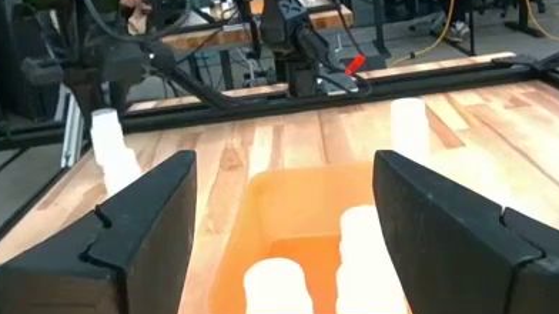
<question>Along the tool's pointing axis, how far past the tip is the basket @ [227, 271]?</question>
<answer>Estimated 0.147 m.</answer>
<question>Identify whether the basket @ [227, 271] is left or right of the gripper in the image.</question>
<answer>Looks like left.</answer>
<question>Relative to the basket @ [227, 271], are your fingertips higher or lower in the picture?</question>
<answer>In the picture, the fingertips appear higher than the basket @ [227, 271].</answer>
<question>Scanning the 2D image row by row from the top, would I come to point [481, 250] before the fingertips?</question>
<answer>No.</answer>
